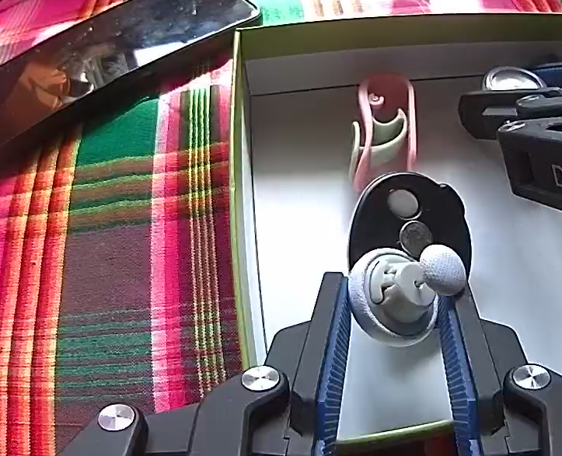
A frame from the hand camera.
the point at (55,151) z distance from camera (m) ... 0.197
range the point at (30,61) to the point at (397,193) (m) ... 0.206
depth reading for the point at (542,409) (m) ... 0.067
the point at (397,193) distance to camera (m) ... 0.136
